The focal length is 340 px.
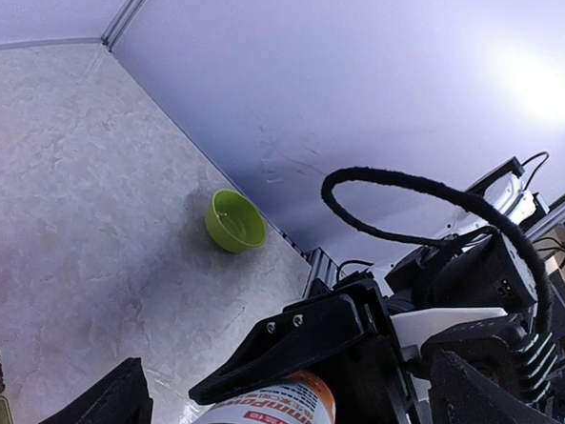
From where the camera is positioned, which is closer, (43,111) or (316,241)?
(43,111)

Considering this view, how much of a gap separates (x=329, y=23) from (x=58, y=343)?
677mm

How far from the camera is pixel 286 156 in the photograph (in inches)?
28.79

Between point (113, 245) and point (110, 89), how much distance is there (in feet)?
1.15

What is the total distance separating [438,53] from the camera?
563 mm

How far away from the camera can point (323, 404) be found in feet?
0.40

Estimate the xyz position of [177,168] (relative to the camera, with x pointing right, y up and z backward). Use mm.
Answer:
(-190, 79, -589)

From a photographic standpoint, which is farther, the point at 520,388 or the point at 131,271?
the point at 131,271

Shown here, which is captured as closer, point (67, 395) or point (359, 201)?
point (67, 395)

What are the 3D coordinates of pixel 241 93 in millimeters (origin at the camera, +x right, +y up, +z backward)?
(-89, 255, -695)

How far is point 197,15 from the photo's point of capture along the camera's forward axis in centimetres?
63.9

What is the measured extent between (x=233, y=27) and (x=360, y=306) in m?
0.66

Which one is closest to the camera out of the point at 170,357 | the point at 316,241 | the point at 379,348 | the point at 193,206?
the point at 379,348

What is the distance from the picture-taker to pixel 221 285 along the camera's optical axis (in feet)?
1.62

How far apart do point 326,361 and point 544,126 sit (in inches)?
28.37

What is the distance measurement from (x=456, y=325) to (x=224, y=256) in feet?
1.46

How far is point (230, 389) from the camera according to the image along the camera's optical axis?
0.12 metres

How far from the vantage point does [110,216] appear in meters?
0.41

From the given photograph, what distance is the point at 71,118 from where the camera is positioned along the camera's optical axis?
449 millimetres

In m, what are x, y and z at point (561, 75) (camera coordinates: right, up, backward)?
(0.591, 0.289, -0.498)

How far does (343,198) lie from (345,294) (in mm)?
605

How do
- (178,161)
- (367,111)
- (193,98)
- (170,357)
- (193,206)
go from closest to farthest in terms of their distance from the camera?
(170,357), (193,206), (178,161), (367,111), (193,98)

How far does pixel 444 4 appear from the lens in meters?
0.52
